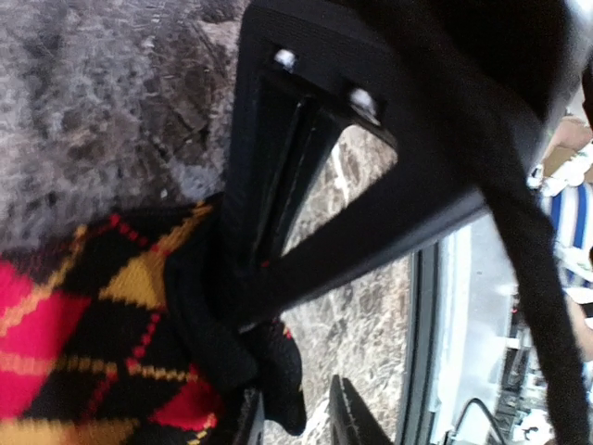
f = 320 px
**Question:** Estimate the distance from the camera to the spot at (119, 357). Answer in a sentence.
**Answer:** Looking through the camera, the spot at (119, 357) is about 0.062 m away.

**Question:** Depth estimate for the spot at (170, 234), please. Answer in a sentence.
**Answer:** The distance from the camera to the spot at (170, 234) is 0.078 m.

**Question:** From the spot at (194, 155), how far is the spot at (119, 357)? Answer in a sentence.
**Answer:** Between the spot at (194, 155) and the spot at (119, 357), the distance is 0.057 m.

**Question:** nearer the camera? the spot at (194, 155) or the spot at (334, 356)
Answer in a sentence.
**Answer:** The spot at (194, 155) and the spot at (334, 356) differ in depth, and the closer of them is the spot at (194, 155).

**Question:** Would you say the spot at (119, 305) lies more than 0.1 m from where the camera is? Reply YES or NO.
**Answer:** NO

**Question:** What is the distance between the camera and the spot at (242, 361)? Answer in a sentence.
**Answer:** The photo places the spot at (242, 361) at a depth of 0.079 m.

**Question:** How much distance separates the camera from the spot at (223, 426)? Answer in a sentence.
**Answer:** As far as I can tell, the spot at (223, 426) is 0.064 m from the camera.

